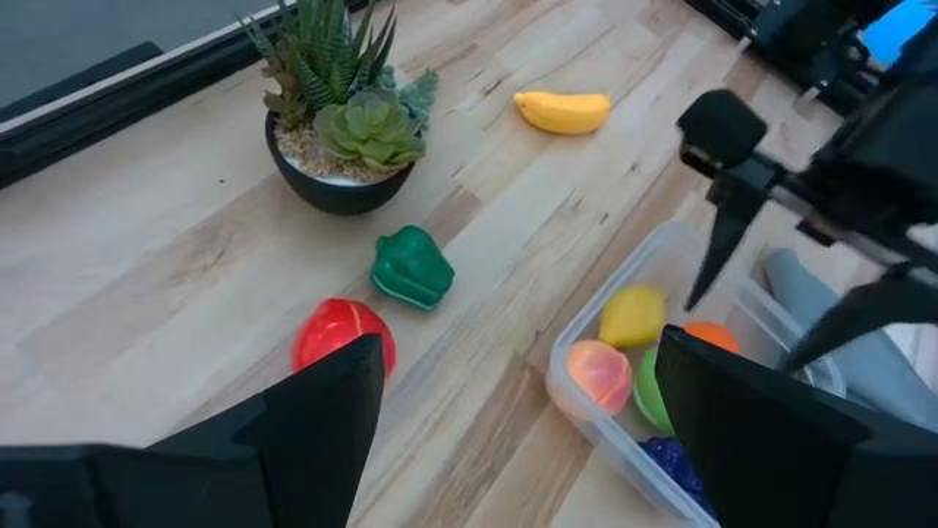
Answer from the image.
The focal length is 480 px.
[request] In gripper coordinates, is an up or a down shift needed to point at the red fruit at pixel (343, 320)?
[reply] down
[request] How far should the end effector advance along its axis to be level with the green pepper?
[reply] 0.19 meters
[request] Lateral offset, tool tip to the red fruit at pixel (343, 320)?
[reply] 0.09 meters left
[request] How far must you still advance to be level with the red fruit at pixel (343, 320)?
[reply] 0.15 meters
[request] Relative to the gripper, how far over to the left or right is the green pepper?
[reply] 0.05 meters left
